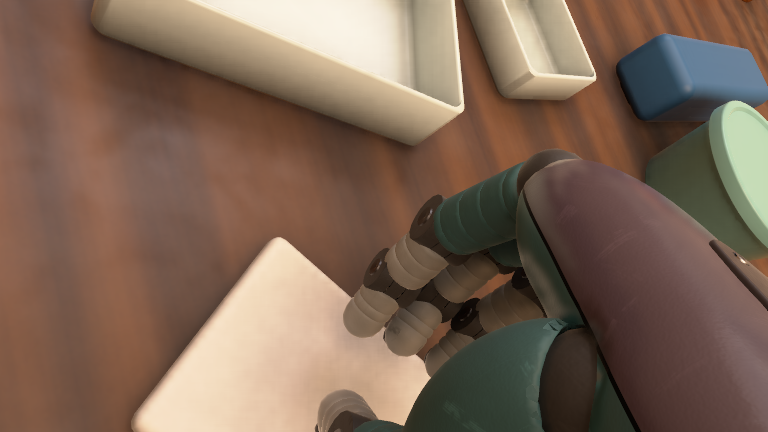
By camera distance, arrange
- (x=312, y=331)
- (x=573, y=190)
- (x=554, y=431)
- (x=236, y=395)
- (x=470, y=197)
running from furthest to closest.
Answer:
(x=312, y=331)
(x=236, y=395)
(x=470, y=197)
(x=573, y=190)
(x=554, y=431)

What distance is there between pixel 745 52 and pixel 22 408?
0.533m

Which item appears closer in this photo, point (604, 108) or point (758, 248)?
point (758, 248)

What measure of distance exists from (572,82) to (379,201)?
6.26 inches

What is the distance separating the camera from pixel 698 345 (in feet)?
0.267

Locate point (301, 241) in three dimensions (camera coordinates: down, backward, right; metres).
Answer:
(0.010, -0.237, -0.032)

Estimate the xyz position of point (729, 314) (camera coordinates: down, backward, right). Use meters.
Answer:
(0.014, -0.085, 0.047)

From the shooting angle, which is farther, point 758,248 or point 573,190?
point 758,248

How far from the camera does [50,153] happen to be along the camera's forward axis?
0.195 metres

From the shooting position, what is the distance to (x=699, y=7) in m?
0.604

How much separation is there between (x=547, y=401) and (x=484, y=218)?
0.067 m

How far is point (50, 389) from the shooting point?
171mm

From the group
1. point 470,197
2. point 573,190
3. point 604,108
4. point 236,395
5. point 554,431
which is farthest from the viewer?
point 604,108

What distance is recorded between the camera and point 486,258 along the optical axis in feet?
0.633

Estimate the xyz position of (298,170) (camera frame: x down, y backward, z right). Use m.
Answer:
(-0.018, -0.249, -0.034)

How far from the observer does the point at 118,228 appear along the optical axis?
0.198 meters

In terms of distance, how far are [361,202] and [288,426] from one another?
10.0 centimetres

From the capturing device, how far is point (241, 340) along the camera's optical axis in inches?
7.79

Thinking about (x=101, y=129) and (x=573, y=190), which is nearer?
(x=573, y=190)

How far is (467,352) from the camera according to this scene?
10.8 centimetres

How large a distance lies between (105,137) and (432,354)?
13.1 centimetres

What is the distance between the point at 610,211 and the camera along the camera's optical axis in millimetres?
110

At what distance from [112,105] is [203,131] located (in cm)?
3.2
